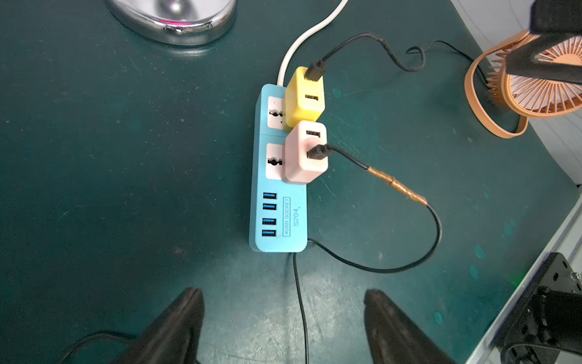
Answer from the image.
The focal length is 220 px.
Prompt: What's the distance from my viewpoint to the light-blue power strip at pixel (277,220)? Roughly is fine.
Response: About 8 in.

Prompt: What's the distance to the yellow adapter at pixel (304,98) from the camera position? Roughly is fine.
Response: About 7 in.

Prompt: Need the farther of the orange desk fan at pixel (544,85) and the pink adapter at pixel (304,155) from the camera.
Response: The orange desk fan.

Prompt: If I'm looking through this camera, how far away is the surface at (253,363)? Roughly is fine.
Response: About 7 in.

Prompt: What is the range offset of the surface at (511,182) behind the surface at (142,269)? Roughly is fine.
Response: About 7 in.

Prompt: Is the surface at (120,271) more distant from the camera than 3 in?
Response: Yep.

